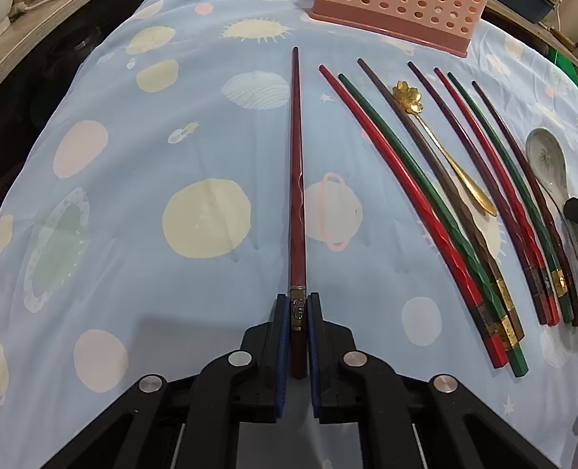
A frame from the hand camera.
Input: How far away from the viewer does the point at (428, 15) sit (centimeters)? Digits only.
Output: 22
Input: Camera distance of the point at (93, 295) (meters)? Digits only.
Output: 0.12
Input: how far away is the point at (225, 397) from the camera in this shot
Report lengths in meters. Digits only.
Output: 0.06
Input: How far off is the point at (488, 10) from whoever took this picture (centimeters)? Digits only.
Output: 45
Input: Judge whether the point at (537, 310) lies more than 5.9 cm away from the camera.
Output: Yep
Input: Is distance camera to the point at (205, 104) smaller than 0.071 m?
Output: Nope
